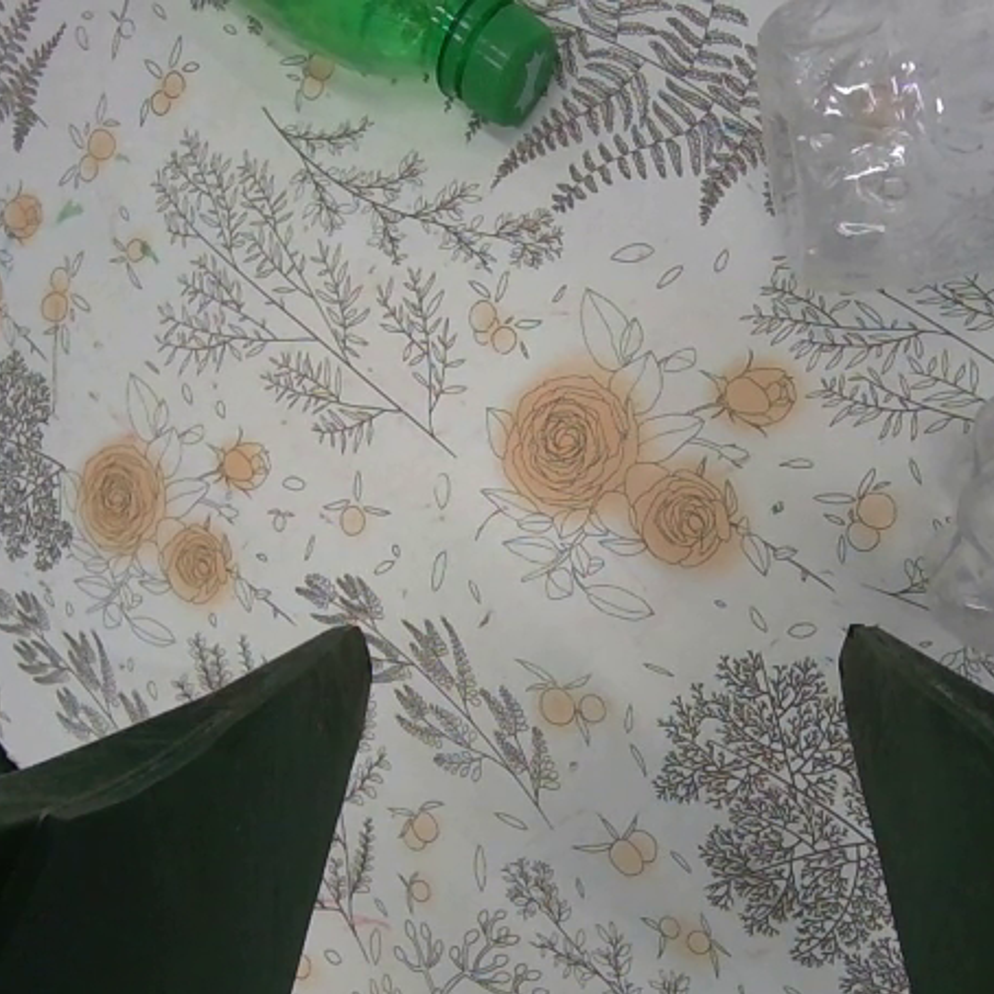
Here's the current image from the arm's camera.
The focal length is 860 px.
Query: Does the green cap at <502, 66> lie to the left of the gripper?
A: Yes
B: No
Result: A: Yes
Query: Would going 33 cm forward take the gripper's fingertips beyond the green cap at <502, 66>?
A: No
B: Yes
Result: B: Yes
